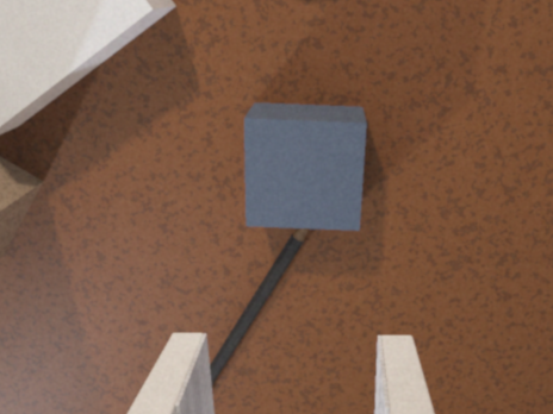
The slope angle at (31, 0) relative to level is 0°.
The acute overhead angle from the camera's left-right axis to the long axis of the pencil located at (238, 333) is 62°.
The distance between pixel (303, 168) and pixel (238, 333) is 11.4 cm.
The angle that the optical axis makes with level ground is 65°.
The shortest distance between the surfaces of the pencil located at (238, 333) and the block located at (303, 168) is 0.5 cm.
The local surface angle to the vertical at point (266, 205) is 90°.
